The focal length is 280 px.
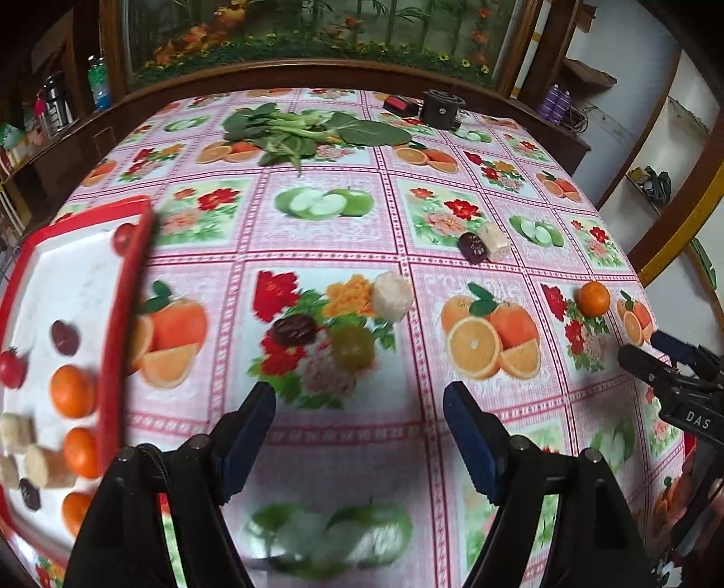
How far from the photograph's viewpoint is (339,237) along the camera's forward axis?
20.8cm

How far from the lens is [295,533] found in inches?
4.19

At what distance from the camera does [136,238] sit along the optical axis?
0.498 feet

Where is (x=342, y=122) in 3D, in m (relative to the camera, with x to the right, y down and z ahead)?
(-0.021, -0.256, 0.313)

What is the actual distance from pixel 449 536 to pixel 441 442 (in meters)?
0.06

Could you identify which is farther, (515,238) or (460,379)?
(515,238)

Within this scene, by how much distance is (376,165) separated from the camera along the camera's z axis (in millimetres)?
272

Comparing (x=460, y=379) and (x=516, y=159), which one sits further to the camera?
(x=516, y=159)

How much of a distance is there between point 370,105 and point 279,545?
0.57 meters

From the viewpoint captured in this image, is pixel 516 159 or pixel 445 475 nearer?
pixel 445 475

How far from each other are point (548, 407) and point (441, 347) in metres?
0.10

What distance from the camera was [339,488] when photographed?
123mm

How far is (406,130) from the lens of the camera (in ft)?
1.13

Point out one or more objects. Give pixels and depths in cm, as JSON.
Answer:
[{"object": "tablecloth", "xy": [344, 452], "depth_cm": 13.3}]

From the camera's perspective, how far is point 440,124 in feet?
1.21

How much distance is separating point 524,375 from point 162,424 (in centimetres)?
23.9

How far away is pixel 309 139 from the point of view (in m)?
0.28

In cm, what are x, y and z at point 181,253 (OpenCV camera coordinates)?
(-14.0, -4.6, 18.4)
